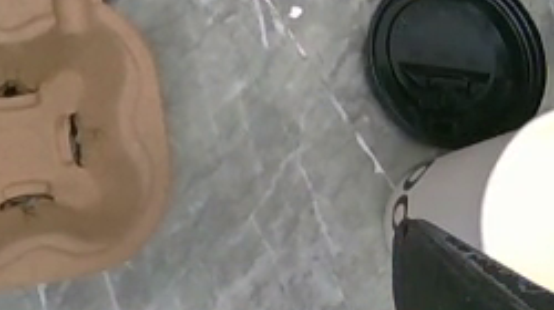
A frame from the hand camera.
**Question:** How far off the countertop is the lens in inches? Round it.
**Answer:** 15 inches

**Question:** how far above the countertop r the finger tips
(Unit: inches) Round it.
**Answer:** 9 inches

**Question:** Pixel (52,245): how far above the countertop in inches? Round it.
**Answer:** 3 inches

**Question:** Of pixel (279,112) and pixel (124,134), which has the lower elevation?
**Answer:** pixel (279,112)

